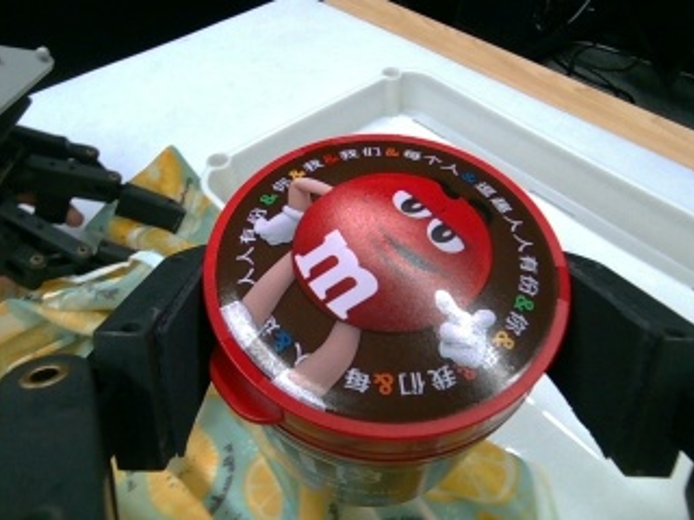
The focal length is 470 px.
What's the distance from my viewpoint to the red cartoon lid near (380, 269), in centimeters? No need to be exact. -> 8cm
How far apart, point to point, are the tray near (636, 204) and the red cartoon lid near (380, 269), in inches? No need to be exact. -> 11in
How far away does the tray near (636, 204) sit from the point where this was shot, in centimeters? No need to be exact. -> 30cm
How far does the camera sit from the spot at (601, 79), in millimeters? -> 1724mm
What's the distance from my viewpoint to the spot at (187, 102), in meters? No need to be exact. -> 0.42m
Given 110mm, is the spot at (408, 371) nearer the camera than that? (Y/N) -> Y
